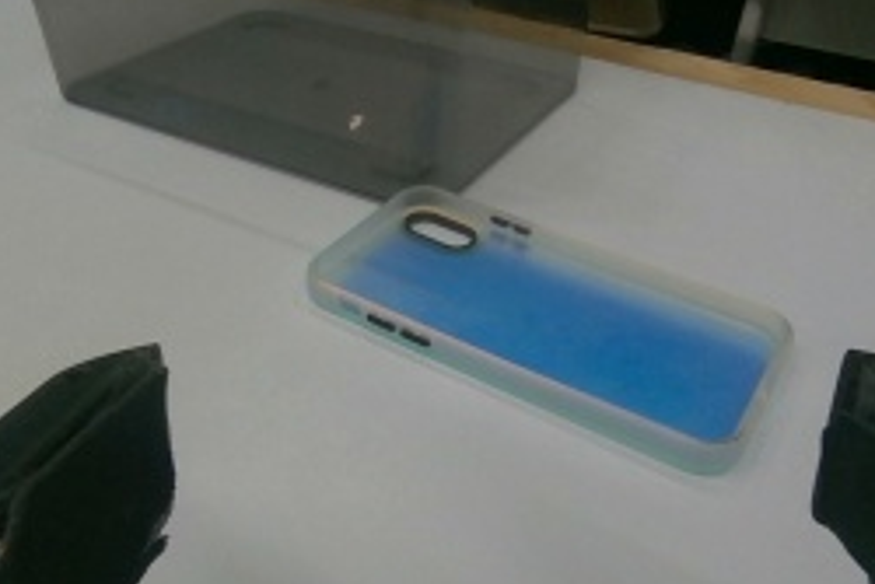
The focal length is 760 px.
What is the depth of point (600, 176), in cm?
32.7
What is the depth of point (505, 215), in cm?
29.6
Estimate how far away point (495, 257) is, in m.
0.276
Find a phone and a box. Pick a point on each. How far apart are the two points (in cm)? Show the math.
Phone: at (593, 337), depth ≈ 24.2 cm
Box: at (330, 50), depth ≈ 27.6 cm
Offset across the image ≈ 13.6 cm
Depth offset = 27.6 − 24.2 = 3.4 cm
Distance = √(offset across the image² + depth offset²) = √(13.6² + 3.4²) = 14.0 cm
